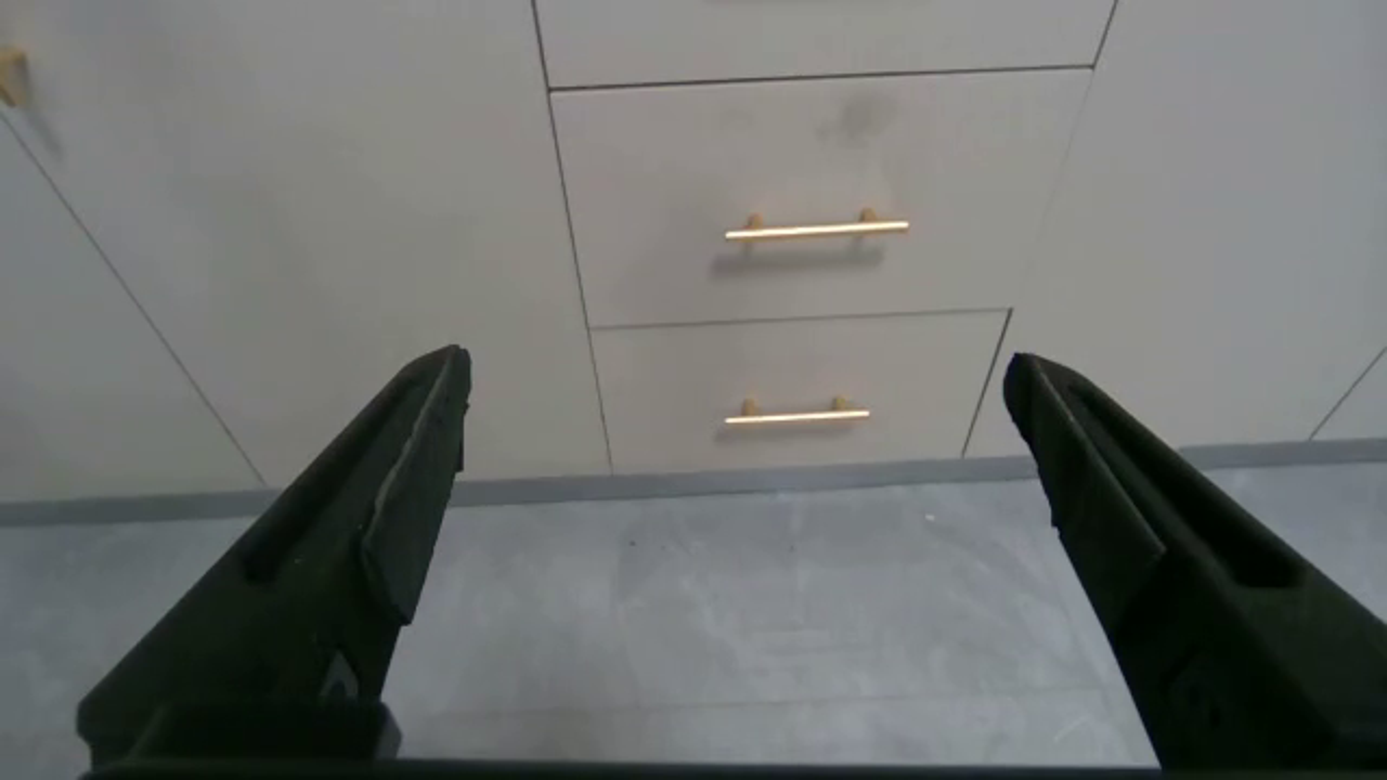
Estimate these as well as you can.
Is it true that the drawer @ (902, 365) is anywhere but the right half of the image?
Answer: No
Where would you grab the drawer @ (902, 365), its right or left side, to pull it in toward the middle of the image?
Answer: Left
